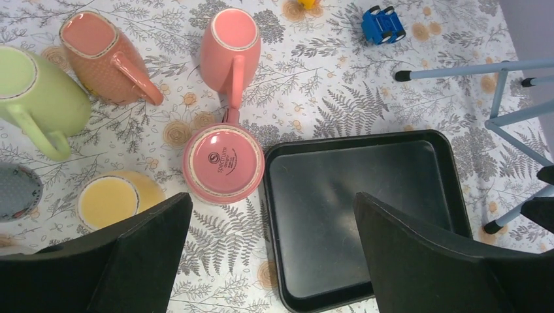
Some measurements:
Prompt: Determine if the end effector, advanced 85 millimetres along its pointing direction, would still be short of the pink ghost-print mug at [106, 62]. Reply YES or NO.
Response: YES

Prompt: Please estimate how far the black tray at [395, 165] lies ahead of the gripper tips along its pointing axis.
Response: 219 millimetres

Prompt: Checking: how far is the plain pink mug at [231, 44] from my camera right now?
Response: 327 millimetres

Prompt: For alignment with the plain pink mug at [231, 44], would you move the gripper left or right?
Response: Left

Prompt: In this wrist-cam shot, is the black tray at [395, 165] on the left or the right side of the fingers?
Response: Right

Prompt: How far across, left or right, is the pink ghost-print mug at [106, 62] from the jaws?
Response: 180 millimetres left

